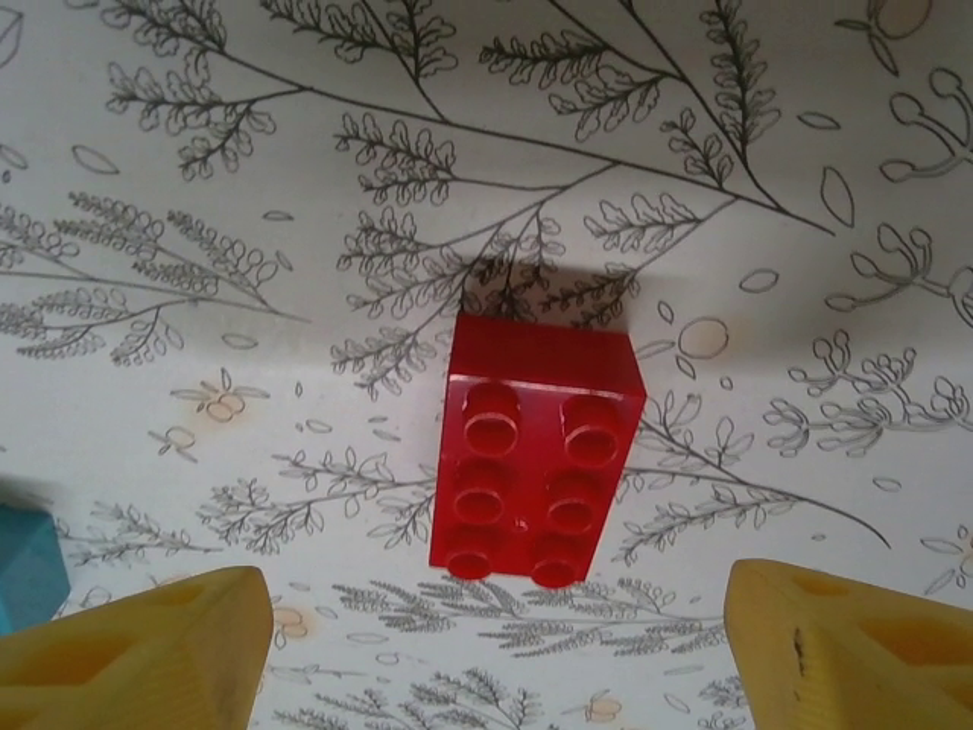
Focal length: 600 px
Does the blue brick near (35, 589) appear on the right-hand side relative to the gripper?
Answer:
Nope.
